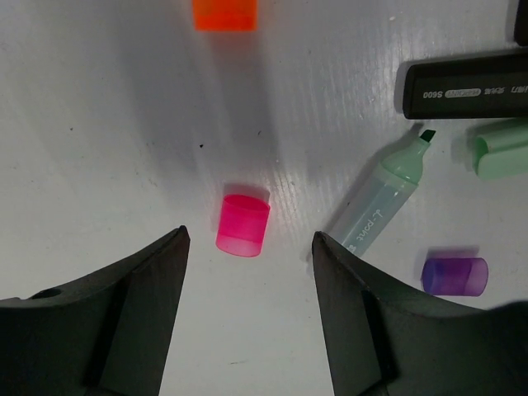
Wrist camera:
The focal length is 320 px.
If the pink pen cap at pixel column 242, row 225 were nudged slightly to the left from the camera's view, would the pink pen cap at pixel column 242, row 225 and the green-tipped pen at pixel column 384, row 198 end up further apart or closer together? Answer: further apart
Suppose a straight sweep across the picture passes the orange cap at pixel column 224, row 15 and then the black-barrelled pen at pixel column 467, row 85. Does it end on the left or right side? Answer: right
If the orange cap at pixel column 224, row 15 were exchanged with the green-tipped pen at pixel column 384, row 198, would the orange cap at pixel column 224, row 15 have to travel rightward in the camera's view? Answer: yes
Picture this frame reflected across its vertical center line. On which side of the purple cap at pixel column 455, row 275, right or left, does the pink pen cap at pixel column 242, row 225 land? Answer: right
Switching sharp focus from the purple cap at pixel column 455, row 275 to the orange cap at pixel column 224, row 15, should the focus distance move nearer or farther? Answer: nearer
If the robot collected items in top-down order as shown in the photo, which of the orange cap at pixel column 224, row 15 or the black-barrelled pen at pixel column 467, row 85 would be collected later? Answer: the black-barrelled pen
